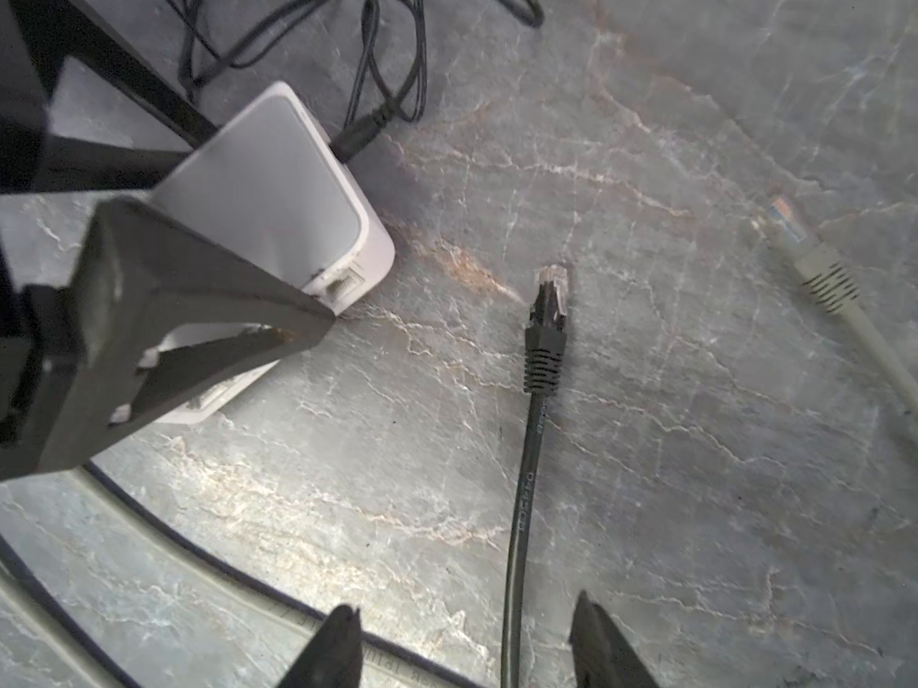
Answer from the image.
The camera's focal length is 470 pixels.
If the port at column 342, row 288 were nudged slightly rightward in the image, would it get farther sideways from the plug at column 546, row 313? no
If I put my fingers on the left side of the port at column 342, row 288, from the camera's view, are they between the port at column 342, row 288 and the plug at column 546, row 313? no
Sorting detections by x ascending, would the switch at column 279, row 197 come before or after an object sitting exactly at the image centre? before
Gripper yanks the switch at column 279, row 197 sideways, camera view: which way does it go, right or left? right
